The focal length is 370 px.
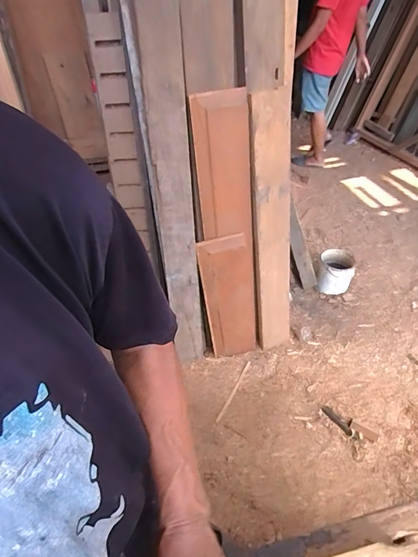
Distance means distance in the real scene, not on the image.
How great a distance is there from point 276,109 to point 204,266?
582 millimetres

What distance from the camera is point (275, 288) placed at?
59.31 inches

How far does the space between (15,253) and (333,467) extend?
1359 millimetres

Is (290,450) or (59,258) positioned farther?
(290,450)

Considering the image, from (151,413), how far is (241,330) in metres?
1.120

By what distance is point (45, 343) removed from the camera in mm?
229

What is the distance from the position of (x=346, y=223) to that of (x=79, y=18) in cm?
183.6

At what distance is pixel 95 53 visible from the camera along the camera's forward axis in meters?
1.100

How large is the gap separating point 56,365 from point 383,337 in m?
1.728

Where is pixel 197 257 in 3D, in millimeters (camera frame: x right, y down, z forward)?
(-43, -76, 1339)

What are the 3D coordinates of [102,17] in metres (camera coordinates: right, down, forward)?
(-0.304, -0.747, 1.045)

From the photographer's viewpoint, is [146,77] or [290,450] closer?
[146,77]

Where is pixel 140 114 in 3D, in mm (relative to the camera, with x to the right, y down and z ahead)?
(-211, -503, 1117)

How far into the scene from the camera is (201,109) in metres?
1.090

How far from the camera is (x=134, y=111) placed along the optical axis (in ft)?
3.718

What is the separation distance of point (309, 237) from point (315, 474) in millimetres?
1443

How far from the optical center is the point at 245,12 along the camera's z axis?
1018mm

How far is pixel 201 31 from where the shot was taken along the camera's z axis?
1.034 metres

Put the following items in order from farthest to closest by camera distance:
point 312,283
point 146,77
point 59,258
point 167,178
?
point 312,283 > point 167,178 > point 146,77 > point 59,258

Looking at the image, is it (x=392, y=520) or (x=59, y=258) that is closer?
(x=59, y=258)

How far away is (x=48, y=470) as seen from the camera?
245mm

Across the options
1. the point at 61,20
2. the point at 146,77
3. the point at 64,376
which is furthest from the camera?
the point at 61,20

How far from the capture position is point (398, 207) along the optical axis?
2.566m
